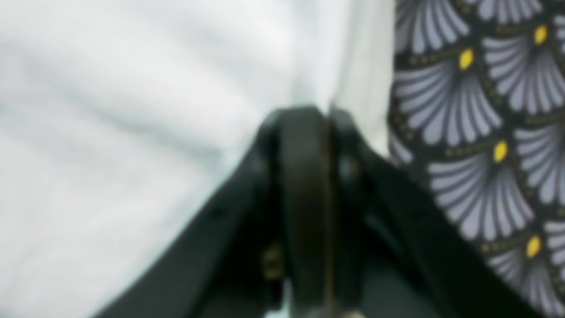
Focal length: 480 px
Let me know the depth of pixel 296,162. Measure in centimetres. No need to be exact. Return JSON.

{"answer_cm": 9}

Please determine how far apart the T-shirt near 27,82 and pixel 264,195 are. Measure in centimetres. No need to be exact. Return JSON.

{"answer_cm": 7}

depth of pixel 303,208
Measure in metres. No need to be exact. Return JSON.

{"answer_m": 0.09}

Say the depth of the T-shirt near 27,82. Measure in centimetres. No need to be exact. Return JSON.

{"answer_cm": 13}

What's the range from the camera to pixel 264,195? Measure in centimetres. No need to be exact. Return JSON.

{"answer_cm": 9}

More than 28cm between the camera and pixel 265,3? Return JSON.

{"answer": false}

